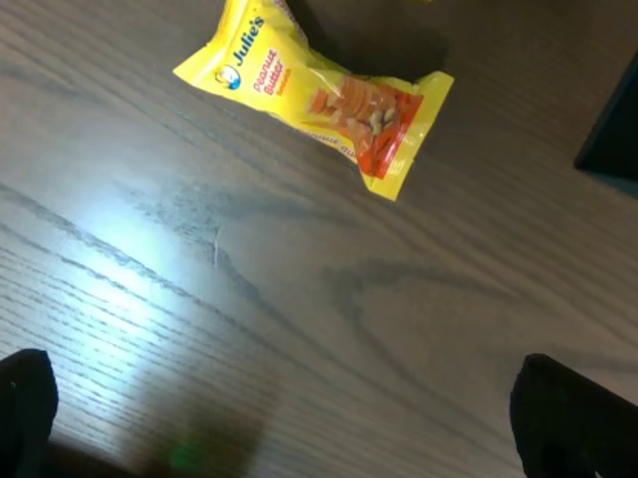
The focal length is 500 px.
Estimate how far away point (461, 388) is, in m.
0.29
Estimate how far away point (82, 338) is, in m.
0.28
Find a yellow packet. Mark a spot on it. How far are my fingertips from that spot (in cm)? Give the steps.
Where the fingertips would meet: at (275, 379), depth ≈ 9.5 cm
Yellow packet: at (366, 116), depth ≈ 22.5 cm
Forward = object depth - fingertip depth = 22.5 - 9.5 = 13.0 cm
Right of the fingertips ≈ 4.0 cm
Down from the fingertips ≈ -7.3 cm
Total distance = √(forward² + right² + down²) = √(13.0² + 4.0² + (-7.3)²) = 15.4 cm
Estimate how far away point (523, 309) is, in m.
0.28
